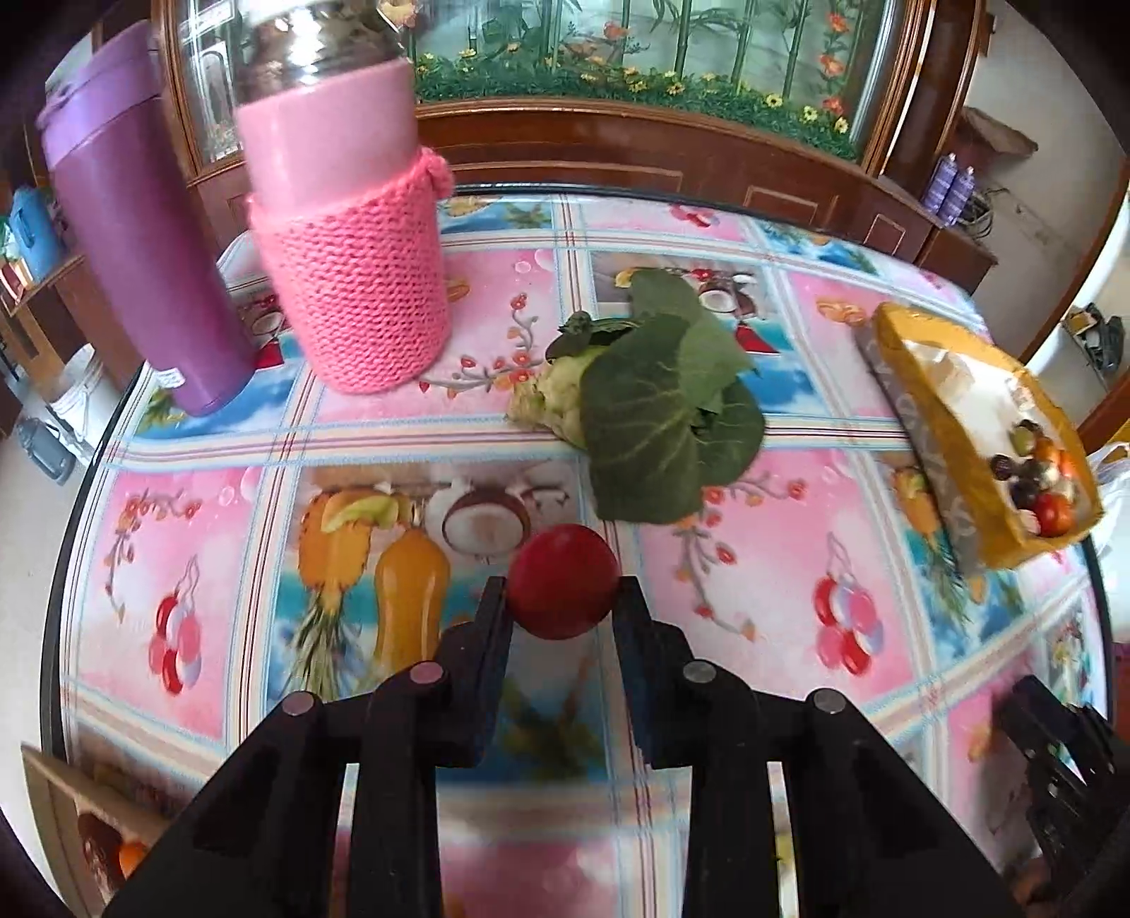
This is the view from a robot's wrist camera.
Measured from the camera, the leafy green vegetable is 14.8 centimetres away.
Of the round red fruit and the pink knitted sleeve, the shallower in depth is the round red fruit.
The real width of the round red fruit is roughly 3.2 centimetres.
